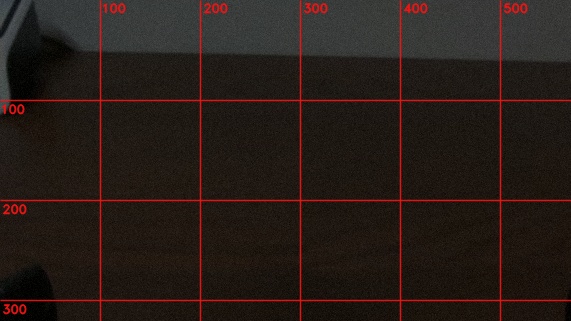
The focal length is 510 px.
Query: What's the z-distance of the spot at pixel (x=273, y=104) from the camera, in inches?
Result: The camera's distance to the spot at pixel (x=273, y=104) comes out to 19.1 inches.
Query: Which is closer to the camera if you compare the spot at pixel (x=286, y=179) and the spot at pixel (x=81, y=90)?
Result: Of the spot at pixel (x=286, y=179) and the spot at pixel (x=81, y=90), the lower depth value goes to the spot at pixel (x=286, y=179).
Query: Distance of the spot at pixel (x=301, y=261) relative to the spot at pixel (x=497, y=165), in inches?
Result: The segment joining the spot at pixel (x=497, y=165) and the spot at pixel (x=301, y=261) has a length of 7.9 inches.
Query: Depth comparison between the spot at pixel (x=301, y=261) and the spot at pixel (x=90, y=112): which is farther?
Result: Looking at the spot at pixel (x=301, y=261) and the spot at pixel (x=90, y=112), the one further back is the spot at pixel (x=90, y=112).
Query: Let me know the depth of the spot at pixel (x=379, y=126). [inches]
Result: The camera is separated from the spot at pixel (x=379, y=126) by 18.0 inches.
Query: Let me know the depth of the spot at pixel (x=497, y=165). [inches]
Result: The spot at pixel (x=497, y=165) is at a depth of 16.3 inches.
